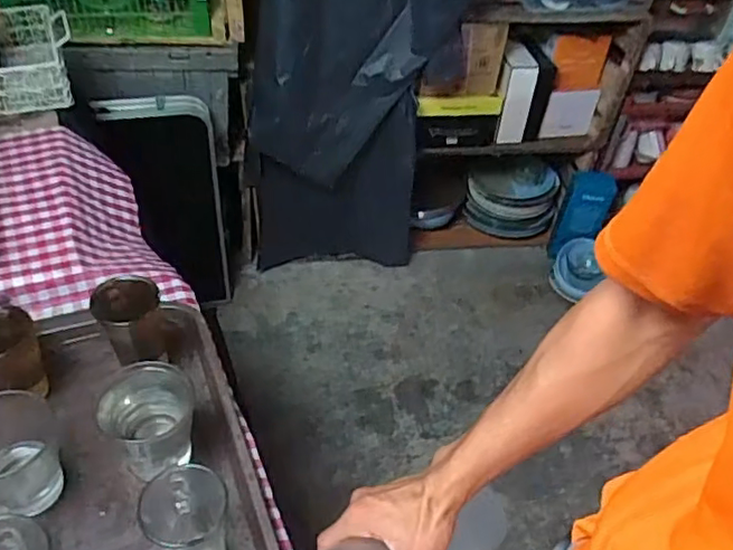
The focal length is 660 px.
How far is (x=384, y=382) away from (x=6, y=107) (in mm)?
979

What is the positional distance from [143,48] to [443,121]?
0.713 m

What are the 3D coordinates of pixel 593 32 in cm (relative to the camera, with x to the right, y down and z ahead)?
(53.5, -57.0, 157.2)

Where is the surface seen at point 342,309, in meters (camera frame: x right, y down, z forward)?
(-0.063, 0.092, 1.761)

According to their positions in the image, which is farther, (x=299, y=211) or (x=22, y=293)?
(x=299, y=211)

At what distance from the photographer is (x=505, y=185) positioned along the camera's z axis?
1.882 meters

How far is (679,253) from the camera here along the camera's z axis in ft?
1.233

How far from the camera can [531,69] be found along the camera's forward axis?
1601 mm

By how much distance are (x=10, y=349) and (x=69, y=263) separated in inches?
7.65

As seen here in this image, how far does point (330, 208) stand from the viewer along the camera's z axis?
5.823ft

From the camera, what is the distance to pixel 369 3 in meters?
1.371

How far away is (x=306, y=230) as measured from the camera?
5.940ft

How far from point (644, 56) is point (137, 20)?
1173 millimetres

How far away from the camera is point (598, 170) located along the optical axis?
5.961ft

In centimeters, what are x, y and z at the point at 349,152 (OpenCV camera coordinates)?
(-4.2, -30.2, 163.8)

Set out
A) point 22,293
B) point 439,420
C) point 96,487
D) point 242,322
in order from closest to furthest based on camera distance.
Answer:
1. point 96,487
2. point 22,293
3. point 439,420
4. point 242,322

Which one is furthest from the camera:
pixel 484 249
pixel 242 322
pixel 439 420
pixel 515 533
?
pixel 484 249

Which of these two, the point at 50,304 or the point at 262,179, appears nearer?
the point at 50,304

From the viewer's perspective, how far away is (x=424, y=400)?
1.576 m

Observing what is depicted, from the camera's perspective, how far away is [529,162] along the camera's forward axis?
6.025ft

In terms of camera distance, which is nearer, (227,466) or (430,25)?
(227,466)

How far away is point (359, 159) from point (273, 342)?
513mm

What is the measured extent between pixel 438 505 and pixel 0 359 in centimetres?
45.7
